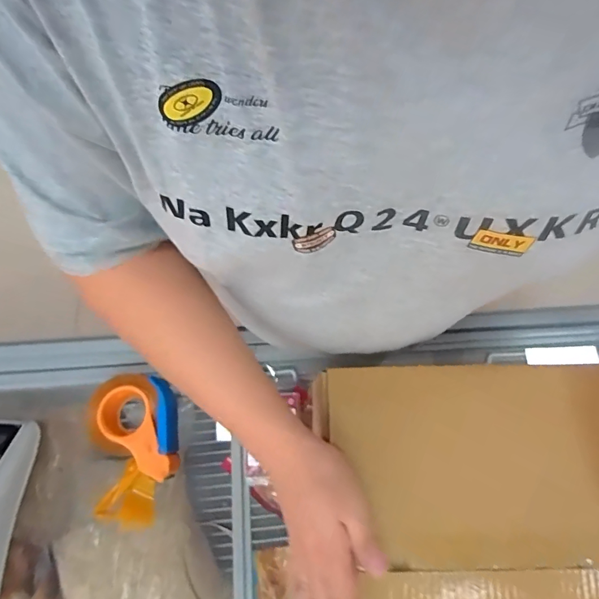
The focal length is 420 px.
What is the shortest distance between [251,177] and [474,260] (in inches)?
6.12

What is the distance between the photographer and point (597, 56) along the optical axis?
178 mm

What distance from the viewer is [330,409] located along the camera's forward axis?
397mm

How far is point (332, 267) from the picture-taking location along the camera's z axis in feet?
0.957

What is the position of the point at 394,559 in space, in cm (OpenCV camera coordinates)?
(8.1, 22.2, 35.9)

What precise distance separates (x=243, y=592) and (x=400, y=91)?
0.663 metres

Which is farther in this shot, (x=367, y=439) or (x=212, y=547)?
(x=212, y=547)

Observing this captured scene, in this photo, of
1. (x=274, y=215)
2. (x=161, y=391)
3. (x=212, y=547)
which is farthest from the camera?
(x=212, y=547)

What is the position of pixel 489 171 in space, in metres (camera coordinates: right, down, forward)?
(0.099, -0.067, 0.219)

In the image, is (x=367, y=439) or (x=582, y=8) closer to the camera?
(x=582, y=8)

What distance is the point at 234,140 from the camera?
0.683ft

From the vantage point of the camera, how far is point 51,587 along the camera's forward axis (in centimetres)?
71.6

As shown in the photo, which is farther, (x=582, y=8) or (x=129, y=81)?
(x=129, y=81)

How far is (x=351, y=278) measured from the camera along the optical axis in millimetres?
303

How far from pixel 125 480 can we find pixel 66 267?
0.429 meters

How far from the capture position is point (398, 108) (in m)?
0.195

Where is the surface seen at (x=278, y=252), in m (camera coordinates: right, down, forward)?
(-0.014, -0.030, 0.272)

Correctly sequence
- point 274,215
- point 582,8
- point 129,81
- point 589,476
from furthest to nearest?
point 589,476 > point 274,215 > point 129,81 > point 582,8

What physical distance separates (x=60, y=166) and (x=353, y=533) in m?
0.333

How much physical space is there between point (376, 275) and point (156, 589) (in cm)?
69.5

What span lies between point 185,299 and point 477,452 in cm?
31.7

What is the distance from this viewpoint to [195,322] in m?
0.369

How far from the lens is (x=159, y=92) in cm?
19.3
